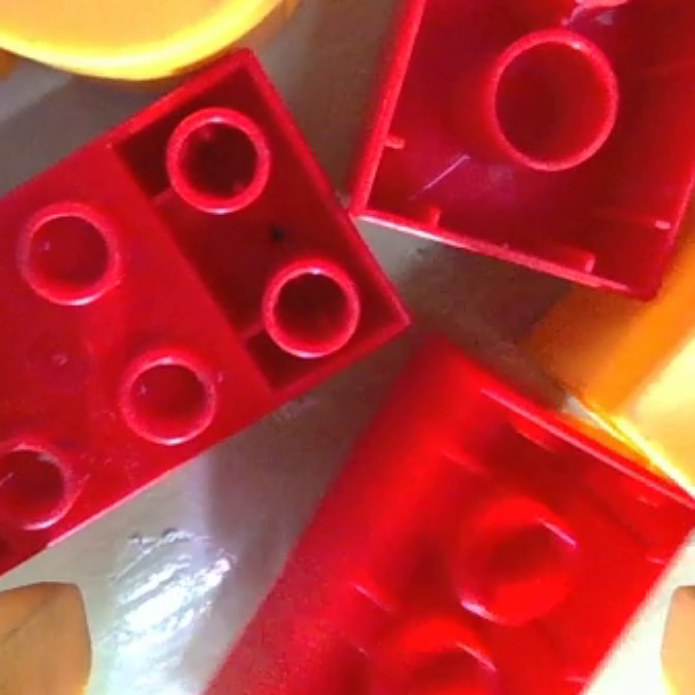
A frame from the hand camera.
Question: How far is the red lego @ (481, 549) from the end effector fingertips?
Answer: 0.7 in

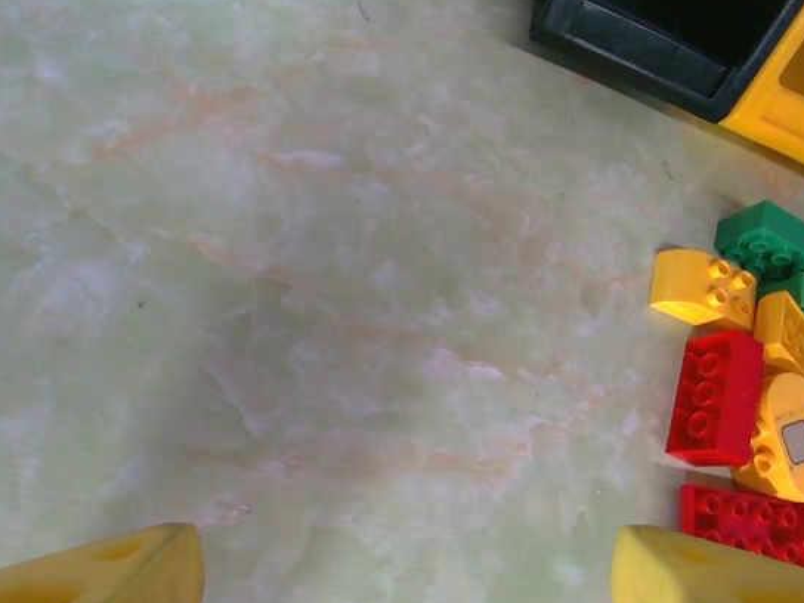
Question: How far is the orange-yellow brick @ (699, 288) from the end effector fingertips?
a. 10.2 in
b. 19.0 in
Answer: a.

